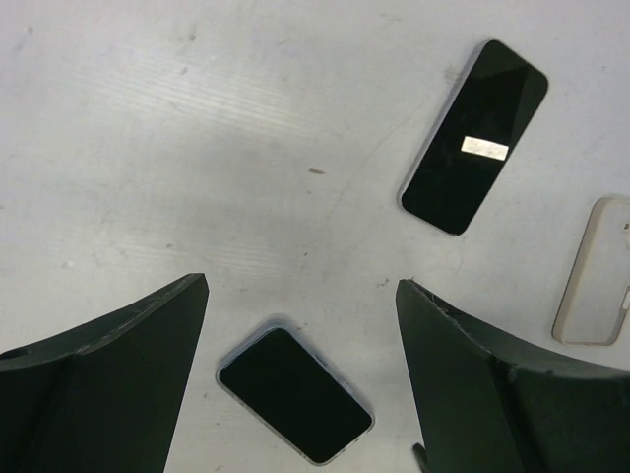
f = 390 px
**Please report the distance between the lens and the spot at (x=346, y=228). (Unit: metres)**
0.314

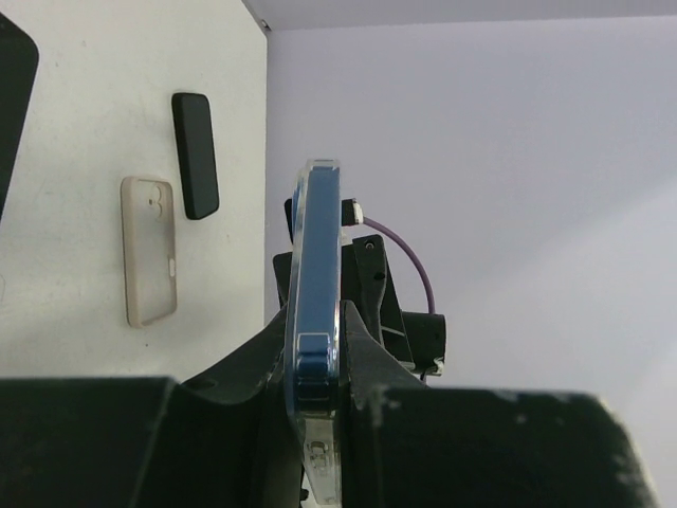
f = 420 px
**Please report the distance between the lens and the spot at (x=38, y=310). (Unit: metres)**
0.301

